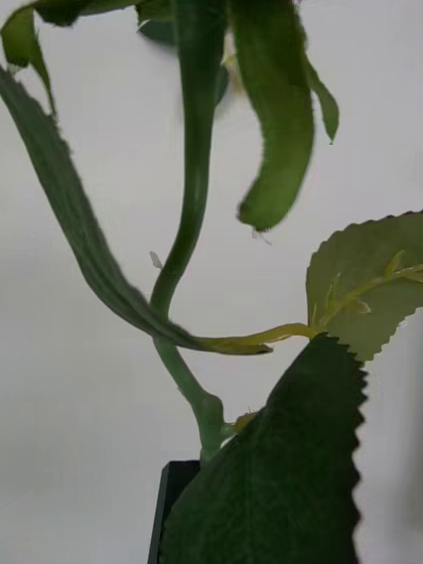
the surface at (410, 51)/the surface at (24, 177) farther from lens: the surface at (24, 177)
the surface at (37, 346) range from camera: 33 centimetres
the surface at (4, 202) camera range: 32 centimetres
